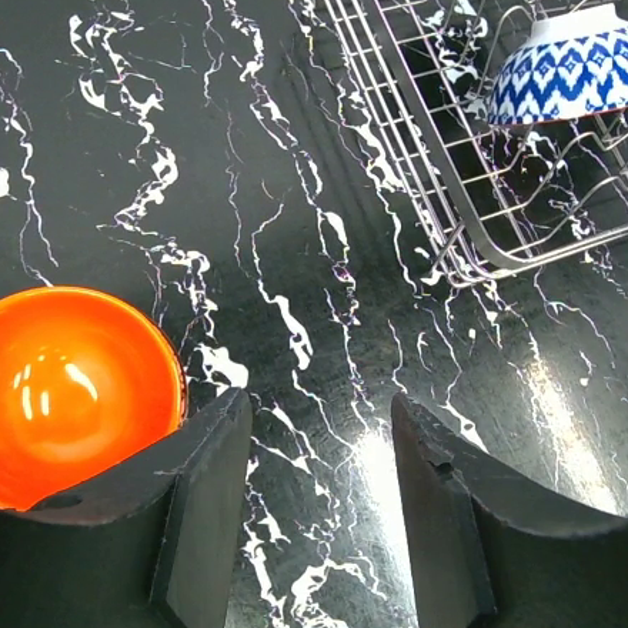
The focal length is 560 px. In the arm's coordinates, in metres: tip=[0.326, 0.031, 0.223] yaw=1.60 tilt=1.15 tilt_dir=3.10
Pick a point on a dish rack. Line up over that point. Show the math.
Dish rack: pixel (514, 200)
Going straight down, the gripper lands at: (273, 458)
Offset right in the image ~ 0.177 m
Offset up in the image ~ 0.198 m
Image right, in the arm's axes = (cos(yaw), sin(yaw)) = (cos(1.60), sin(1.60)) = (-0.029, 1.000)
Image up, in the arm's axes = (-sin(yaw), cos(yaw)) = (-1.000, -0.029)
Move = offset right * image right + offset up * image up = 0.177 * (-0.029, 1.000) + 0.198 * (-1.000, -0.029) = (-0.203, 0.171) m
New position = tip + move = (0.326, 0.031) + (-0.203, 0.171) = (0.123, 0.202) m
Distance to move = sqrt((-0.203)**2 + 0.171**2) = 0.265 m
Lined up to begin with (within 0.02 m)? 0.265 >= 0.02, so no
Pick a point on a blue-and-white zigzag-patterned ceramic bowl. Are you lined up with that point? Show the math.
Blue-and-white zigzag-patterned ceramic bowl: pixel (587, 62)
Going straight down, the gripper lands at: (273, 458)
Offset right in the image ~ 0.166 m
Offset up in the image ~ 0.221 m
Image right, in the arm's axes = (cos(yaw), sin(yaw)) = (cos(1.60), sin(1.60)) = (-0.029, 1.000)
Image up, in the arm's axes = (-sin(yaw), cos(yaw)) = (-1.000, -0.029)
Move = offset right * image right + offset up * image up = 0.166 * (-0.029, 1.000) + 0.221 * (-1.000, -0.029) = (-0.226, 0.160) m
New position = tip + move = (0.326, 0.031) + (-0.226, 0.160) = (0.100, 0.191) m
Distance to move = sqrt((-0.226)**2 + 0.160**2) = 0.277 m
Lined up (within 0.02 m)? 0.277 >= 0.02, so no
